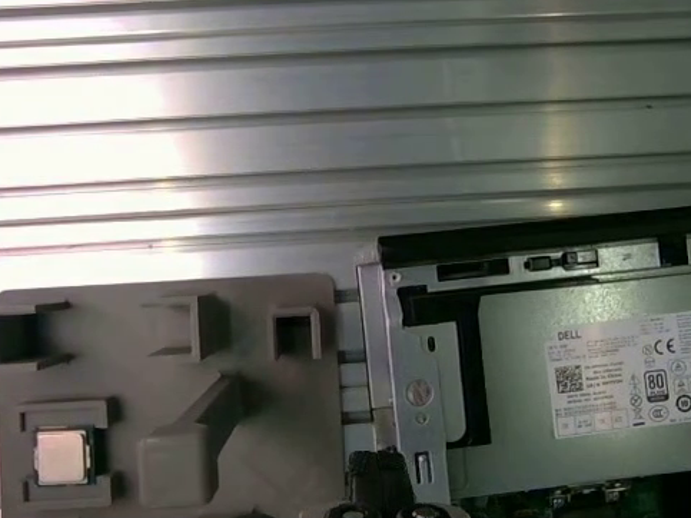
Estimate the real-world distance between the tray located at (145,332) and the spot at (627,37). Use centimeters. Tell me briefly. I get 38 cm.
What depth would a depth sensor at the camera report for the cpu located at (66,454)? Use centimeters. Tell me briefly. The cpu located at (66,454) sits about 35 cm away.
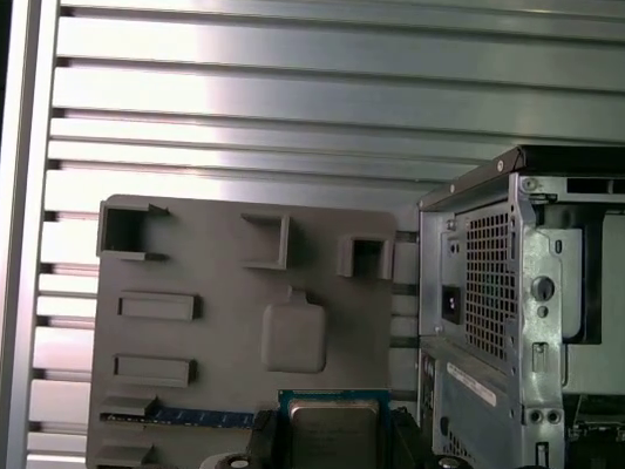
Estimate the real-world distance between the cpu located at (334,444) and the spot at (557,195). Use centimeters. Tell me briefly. I get 13 cm.
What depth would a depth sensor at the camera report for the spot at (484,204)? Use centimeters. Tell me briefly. The spot at (484,204) sits about 26 cm away.
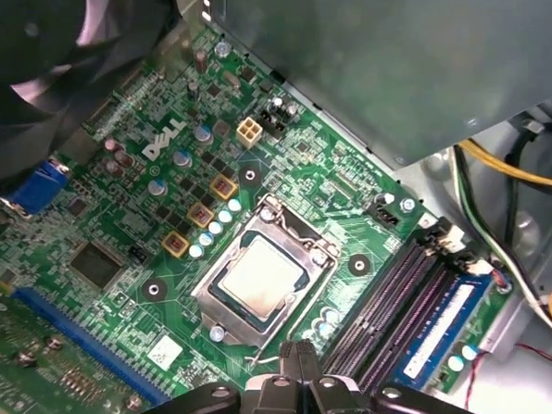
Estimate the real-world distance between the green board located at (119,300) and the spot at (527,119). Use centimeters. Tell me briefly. I get 26 cm.
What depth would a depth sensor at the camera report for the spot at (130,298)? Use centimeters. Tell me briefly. The spot at (130,298) sits about 18 cm away.
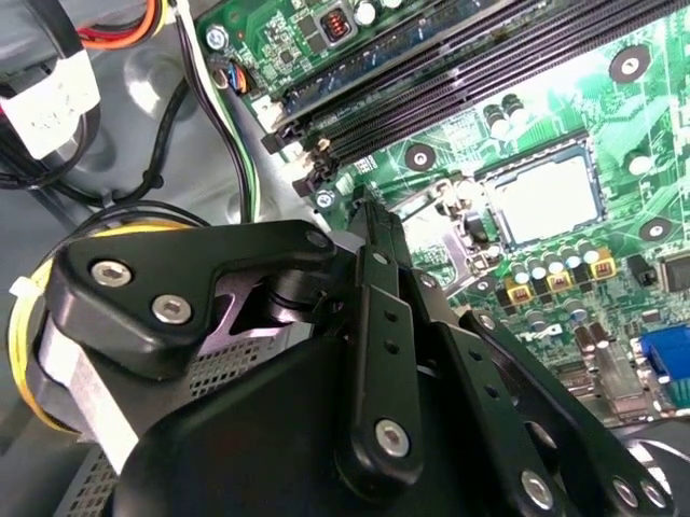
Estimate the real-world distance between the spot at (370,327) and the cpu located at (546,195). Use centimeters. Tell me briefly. I get 11 cm.
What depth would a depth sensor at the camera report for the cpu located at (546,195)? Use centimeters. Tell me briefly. The cpu located at (546,195) sits about 17 cm away.
